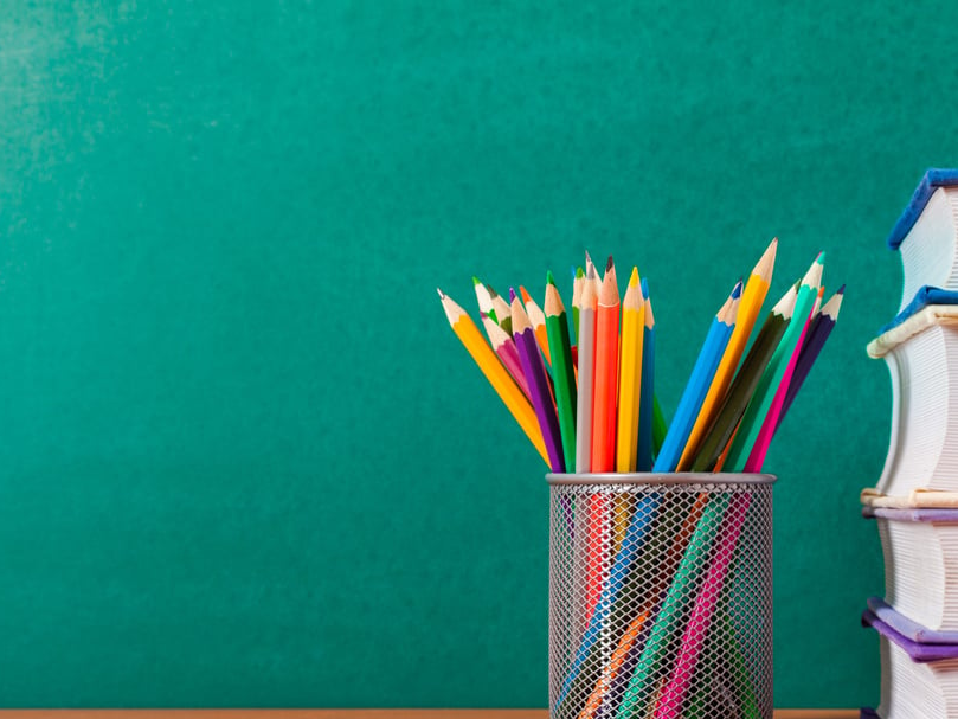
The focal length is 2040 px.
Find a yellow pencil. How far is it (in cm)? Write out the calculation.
Pixel: (732, 352)
Endpoints: (685, 470), (776, 238)
Span in the image = sqrt((776 - 685)^2 + (470 - 238)^2) = 249 px
True span: about 9.2 cm
Distance = focal length * true span / span in the image = 2040 * 9.2 / 249 = 75.4 cm
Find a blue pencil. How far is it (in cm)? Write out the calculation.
Pixel: (611, 585)
Endpoints: (557, 707), (654, 494)
Span in the image = sqrt((654 - 557)^2 + (707 - 494)^2) = 234 px
True span: about 8.7 cm
Distance = focal length * true span / span in the image = 2040 * 8.7 / 234 = 75.8 cm
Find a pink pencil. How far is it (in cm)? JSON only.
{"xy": [700, 620], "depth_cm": 75.3}
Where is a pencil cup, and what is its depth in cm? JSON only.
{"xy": [661, 609], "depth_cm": 75.3}
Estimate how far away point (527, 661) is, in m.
0.889
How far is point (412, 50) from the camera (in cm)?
89.4
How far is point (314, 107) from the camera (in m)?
0.893
